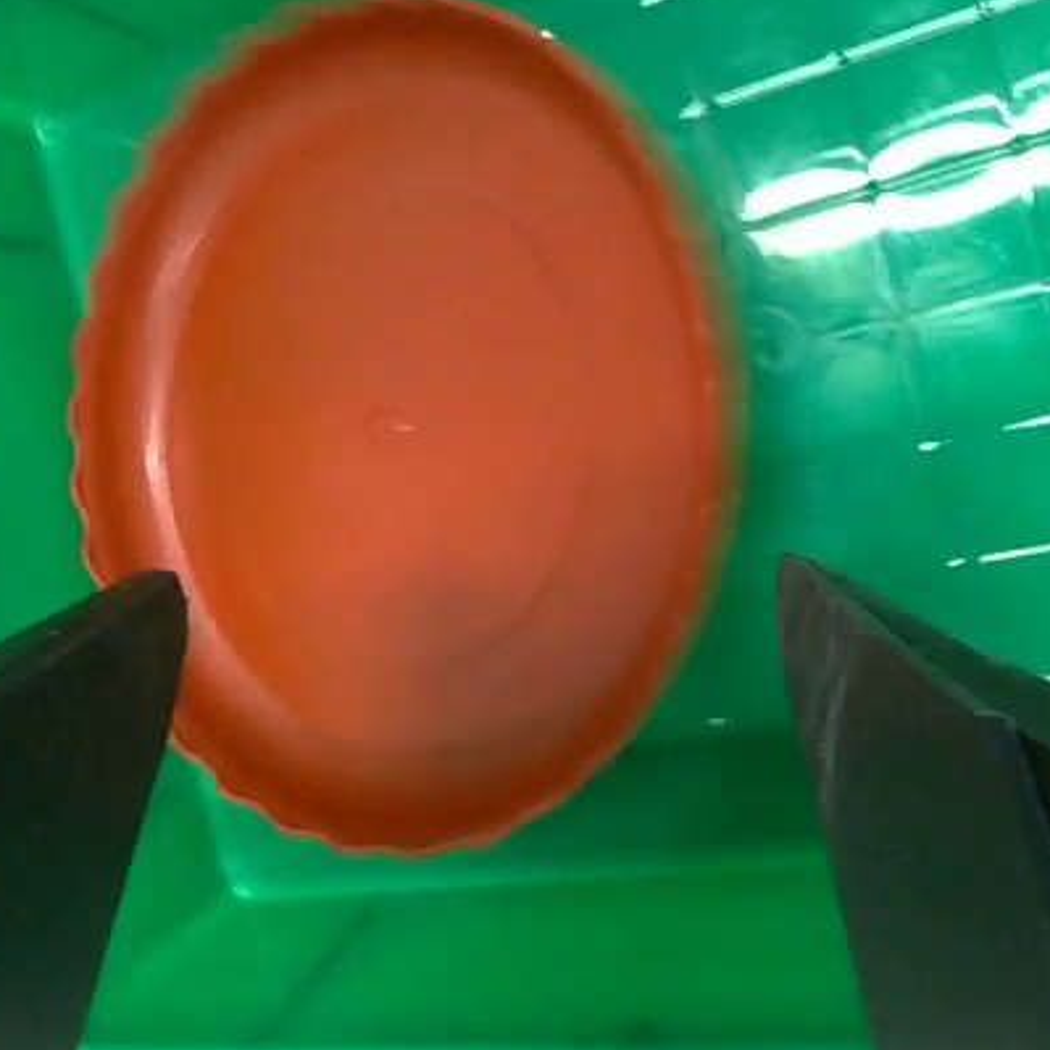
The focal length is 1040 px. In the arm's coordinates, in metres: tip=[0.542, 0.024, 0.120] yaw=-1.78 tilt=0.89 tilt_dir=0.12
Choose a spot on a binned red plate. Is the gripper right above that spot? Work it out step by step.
Binned red plate: pixel (406, 419)
Where the gripper would land: (618, 529)
Error right in the image: about -0.049 m
Error up in the image: about 0.022 m
Image right, in the arm's axes = (cos(yaw), sin(yaw)) = (cos(-1.78), sin(-1.78)) = (-0.208, -0.978)
Image up, in the arm's axes = (-sin(yaw), cos(yaw)) = (0.978, -0.208)
Move = error right * image right + error up * image up = -0.049 * (-0.208, -0.978) + 0.022 * (0.978, -0.208) = (0.032, 0.043) m
Goal = tip + move = (0.542, 0.024) + (0.032, 0.043) = (0.574, 0.067) m
Distance to move = sqrt(0.032^2 + 0.043^2) = 0.054 m
Lined up (within 0.02 m)? 0.054 >= 0.02, so no
